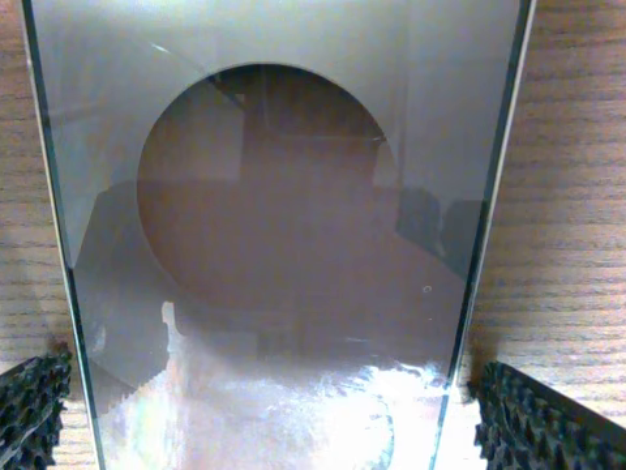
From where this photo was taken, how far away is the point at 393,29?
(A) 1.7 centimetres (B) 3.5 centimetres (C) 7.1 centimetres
(C) 7.1 centimetres

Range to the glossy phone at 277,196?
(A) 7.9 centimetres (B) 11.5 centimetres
(A) 7.9 centimetres

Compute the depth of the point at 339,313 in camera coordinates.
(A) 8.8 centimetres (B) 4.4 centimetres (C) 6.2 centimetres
(A) 8.8 centimetres

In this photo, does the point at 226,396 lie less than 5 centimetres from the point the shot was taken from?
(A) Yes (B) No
(B) No

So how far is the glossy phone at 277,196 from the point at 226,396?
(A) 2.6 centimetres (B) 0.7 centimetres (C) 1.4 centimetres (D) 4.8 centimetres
(D) 4.8 centimetres

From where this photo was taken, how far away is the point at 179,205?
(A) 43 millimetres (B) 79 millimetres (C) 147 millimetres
(B) 79 millimetres

